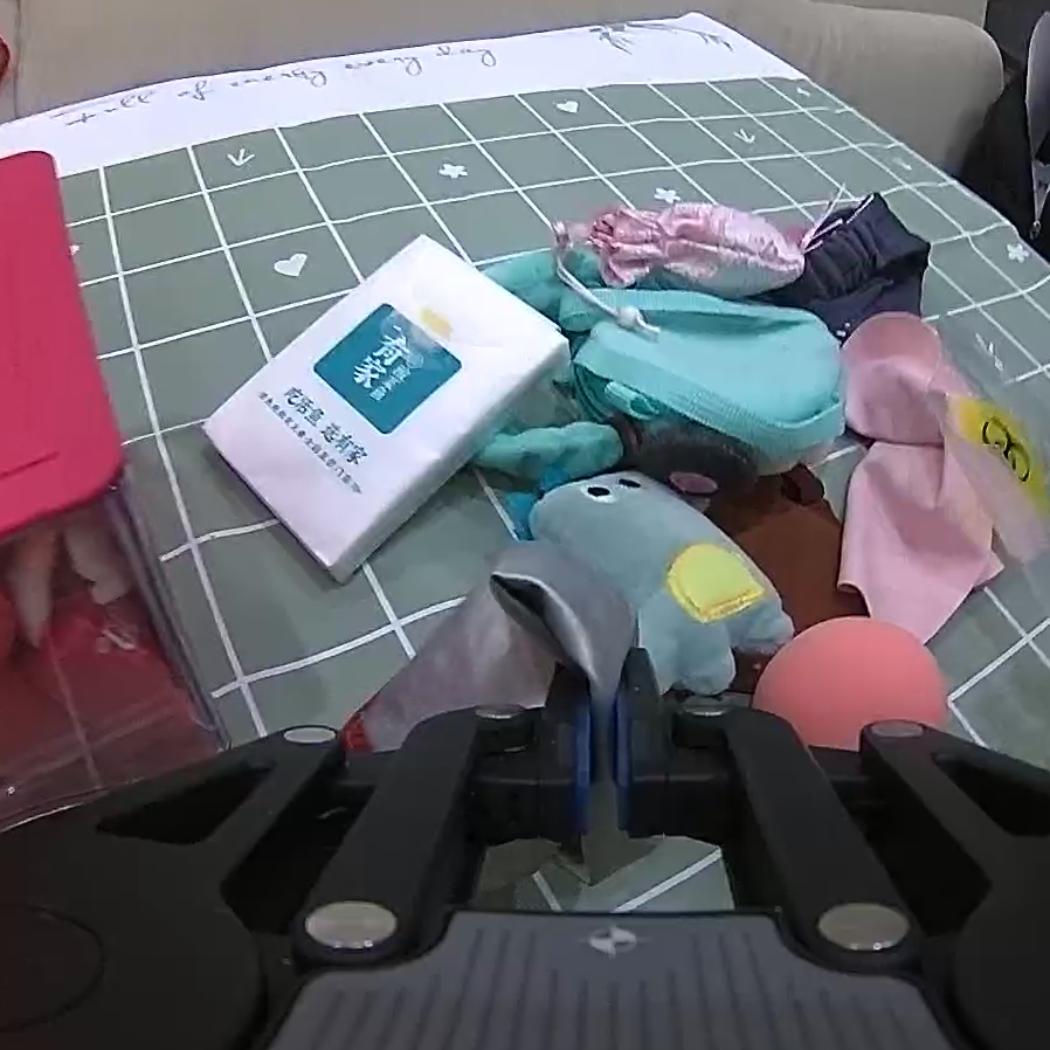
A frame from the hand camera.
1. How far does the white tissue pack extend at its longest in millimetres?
98 millimeters
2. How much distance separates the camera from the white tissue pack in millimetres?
253 millimeters
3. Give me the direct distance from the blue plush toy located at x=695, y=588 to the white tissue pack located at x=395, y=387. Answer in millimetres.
106 millimeters
